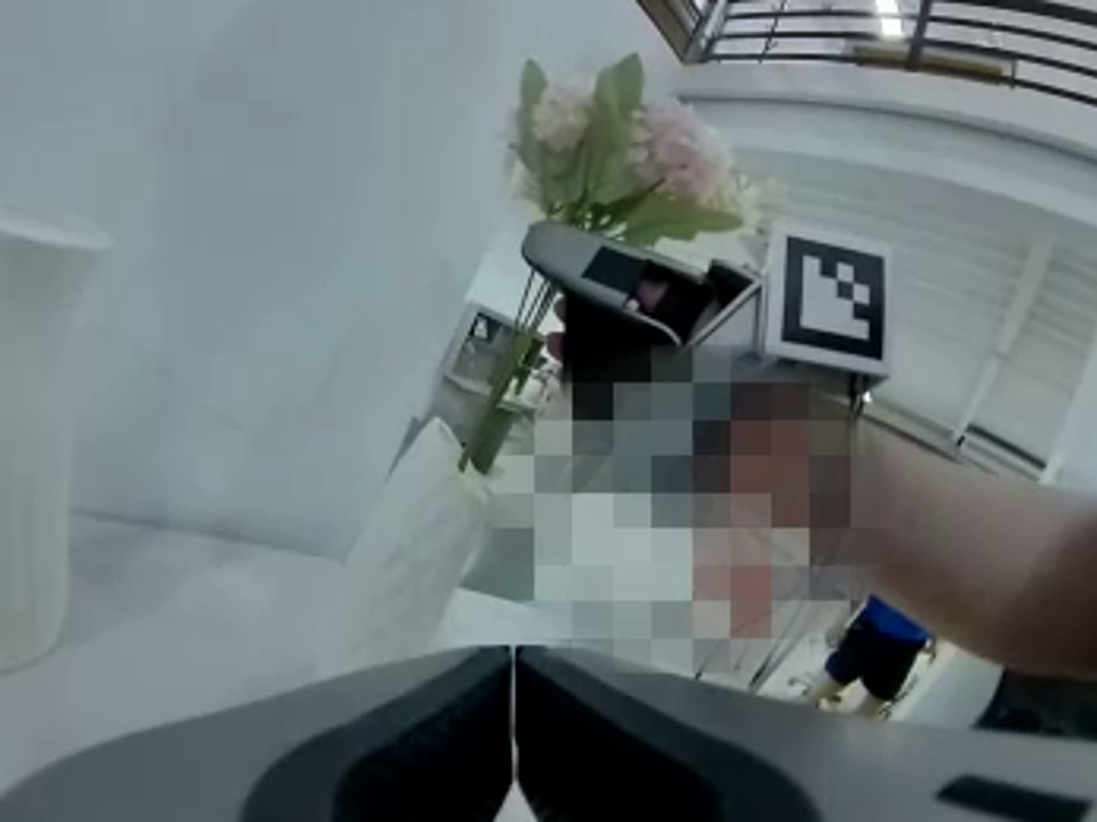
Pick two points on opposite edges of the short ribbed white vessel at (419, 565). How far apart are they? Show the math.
True span ≈ 6.5 cm
Edges: (359, 536), (456, 583)
Span in the image = √((456 - 359)² + (583 - 536)²) = 108 px
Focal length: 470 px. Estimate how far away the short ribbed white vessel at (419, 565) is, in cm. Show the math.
Depth = focal length · true span / span in the image = 470 · 6.5 / 108 = 28.3 cm
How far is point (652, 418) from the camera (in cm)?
22.8
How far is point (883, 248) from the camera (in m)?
0.185
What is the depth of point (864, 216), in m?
2.424
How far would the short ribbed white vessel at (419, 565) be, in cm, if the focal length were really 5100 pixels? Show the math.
Depth = focal length · true span / span in the image = 5100 · 6.5 / 108 = 306.9 cm
